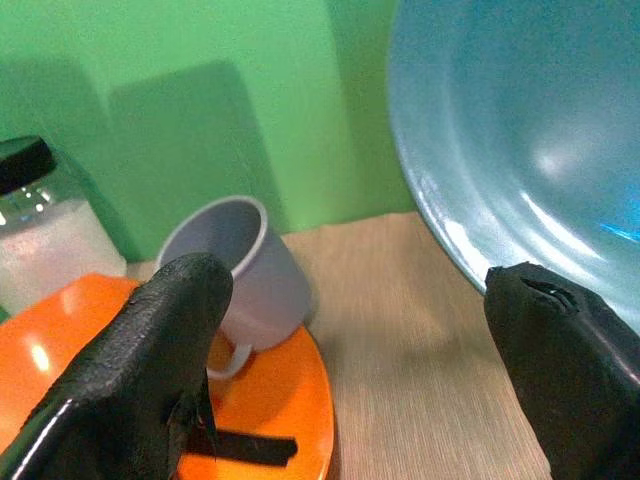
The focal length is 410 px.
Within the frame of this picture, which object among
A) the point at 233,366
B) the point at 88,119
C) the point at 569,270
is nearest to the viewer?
the point at 569,270

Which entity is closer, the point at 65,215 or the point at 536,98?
the point at 536,98

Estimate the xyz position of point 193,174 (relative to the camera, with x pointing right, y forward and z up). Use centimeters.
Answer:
(-11.9, 37.0, 6.0)

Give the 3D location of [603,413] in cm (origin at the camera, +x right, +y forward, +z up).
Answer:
(4.3, 6.2, -2.7)

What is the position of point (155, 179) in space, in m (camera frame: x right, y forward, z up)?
(-0.156, 0.373, 0.055)

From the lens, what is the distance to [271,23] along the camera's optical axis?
306 millimetres

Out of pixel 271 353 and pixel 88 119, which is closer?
pixel 271 353

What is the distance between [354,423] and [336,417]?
0.037ft

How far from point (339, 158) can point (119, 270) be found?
240mm

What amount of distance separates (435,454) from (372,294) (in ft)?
0.40

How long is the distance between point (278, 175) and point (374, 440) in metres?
0.24

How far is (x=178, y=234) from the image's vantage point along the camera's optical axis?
27.4 centimetres

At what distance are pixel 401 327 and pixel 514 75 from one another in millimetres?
163

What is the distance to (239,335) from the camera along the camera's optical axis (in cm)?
24.4

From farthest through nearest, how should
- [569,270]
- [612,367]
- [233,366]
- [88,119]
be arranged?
[88,119], [233,366], [569,270], [612,367]

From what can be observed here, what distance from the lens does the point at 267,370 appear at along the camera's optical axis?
0.852 ft

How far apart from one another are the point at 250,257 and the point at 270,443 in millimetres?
105

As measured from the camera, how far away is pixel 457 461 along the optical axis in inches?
7.75

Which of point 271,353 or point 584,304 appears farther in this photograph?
point 271,353

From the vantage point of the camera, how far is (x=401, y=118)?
178 millimetres

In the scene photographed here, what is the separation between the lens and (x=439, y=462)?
19.9 cm

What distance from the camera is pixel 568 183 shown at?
186 mm

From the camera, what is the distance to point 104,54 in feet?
1.04
